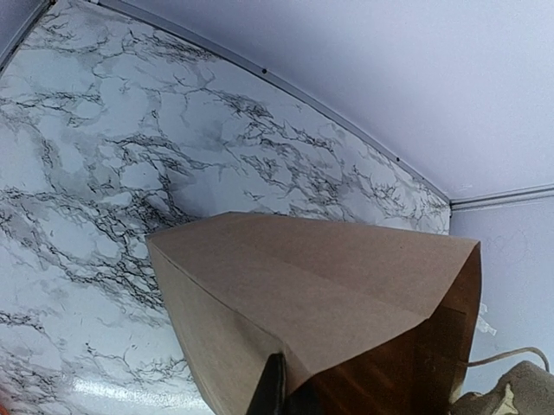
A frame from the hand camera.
Distance of the point at [280, 54] from camera < 10 inches? Answer yes or no.
Answer:
No.
How distant is the point at [248, 34] from the point at [238, 133]?
Answer:
About 7.0 inches.
What's the distance to the point at [211, 187] from the camera position?
Answer:
About 16.3 inches.
From this vantage point, how far off is the point at [360, 104]?
Answer:
About 21.7 inches.
Which is nearer in depth, the point at [47, 146] or the point at [248, 34]?
Answer:
The point at [47, 146].
Measure the point at [211, 187] to the point at [93, 328], straight line.
Answer:
About 10.1 inches.
Estimate how far from the lens the point at [93, 328] is.
Answer:
About 11.7 inches.
